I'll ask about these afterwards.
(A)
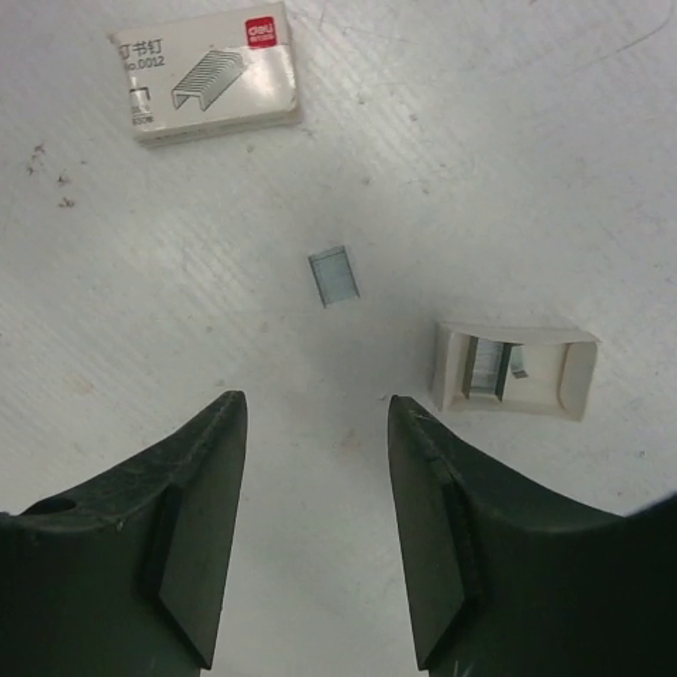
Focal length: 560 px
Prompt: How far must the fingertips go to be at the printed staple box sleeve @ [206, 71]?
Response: 101 millimeters

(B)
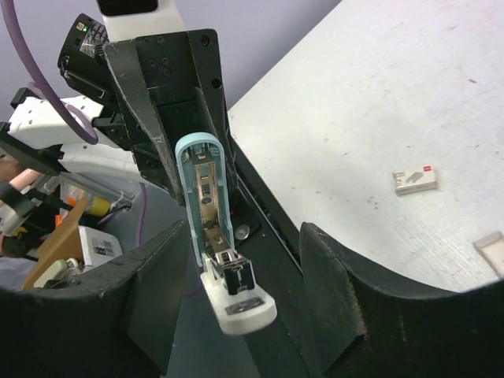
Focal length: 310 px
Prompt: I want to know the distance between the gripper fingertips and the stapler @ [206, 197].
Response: 57 millimeters

